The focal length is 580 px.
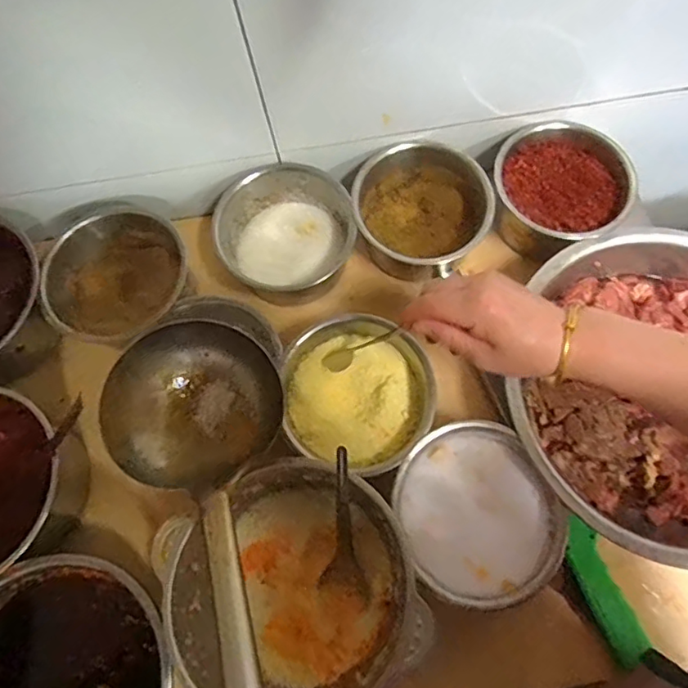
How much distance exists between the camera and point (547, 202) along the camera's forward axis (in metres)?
0.570

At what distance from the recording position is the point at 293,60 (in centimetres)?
44.5

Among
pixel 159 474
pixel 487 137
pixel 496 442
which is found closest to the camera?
pixel 159 474

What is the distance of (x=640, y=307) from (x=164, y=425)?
0.443 meters

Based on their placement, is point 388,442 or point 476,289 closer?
point 476,289

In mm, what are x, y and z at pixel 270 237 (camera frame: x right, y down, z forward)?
(-77, -113, 600)

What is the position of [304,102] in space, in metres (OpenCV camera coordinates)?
(-0.035, -0.213, 0.489)

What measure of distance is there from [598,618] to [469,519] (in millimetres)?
142

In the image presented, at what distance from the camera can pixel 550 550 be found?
0.471 m

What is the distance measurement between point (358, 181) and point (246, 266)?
0.464 ft

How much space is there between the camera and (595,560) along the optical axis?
0.502 m

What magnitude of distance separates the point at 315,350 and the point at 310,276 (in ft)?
0.228

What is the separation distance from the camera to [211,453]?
0.443 meters

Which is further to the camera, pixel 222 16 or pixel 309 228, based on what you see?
pixel 309 228

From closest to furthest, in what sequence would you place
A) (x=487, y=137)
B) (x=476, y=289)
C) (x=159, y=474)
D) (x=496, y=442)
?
1. (x=476, y=289)
2. (x=159, y=474)
3. (x=496, y=442)
4. (x=487, y=137)

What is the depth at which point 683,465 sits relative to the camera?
1.691ft

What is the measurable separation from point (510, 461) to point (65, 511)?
0.393m

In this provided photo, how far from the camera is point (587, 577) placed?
504 mm

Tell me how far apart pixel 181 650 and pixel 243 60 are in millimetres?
445

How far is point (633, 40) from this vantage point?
109.4 cm

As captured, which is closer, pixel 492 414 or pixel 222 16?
pixel 222 16

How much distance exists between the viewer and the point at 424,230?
1.970 feet

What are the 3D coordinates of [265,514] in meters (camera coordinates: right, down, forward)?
(-0.066, 0.143, 0.516)
